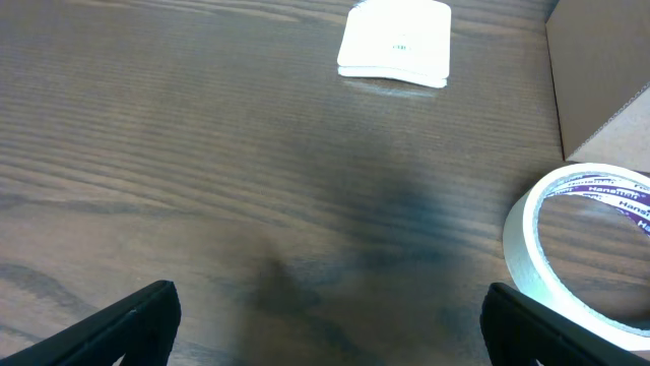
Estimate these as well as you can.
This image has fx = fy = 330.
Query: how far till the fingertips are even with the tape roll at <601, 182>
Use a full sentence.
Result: The along-axis distance from the fingertips to the tape roll at <601, 182> works out to 9.0 centimetres.
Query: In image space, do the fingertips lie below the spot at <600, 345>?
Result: No.
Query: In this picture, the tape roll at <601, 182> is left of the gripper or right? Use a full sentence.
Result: To center on the tape roll at <601, 182>, the arm must translate right.
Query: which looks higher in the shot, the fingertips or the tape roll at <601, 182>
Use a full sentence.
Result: In the shot, the tape roll at <601, 182> appears higher than the fingertips.
